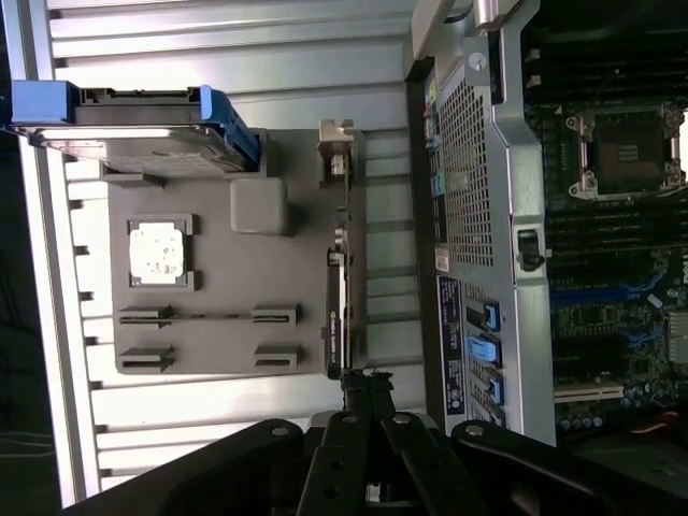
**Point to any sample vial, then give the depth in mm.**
No sample vial in this image.

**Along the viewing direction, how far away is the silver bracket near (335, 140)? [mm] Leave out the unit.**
241

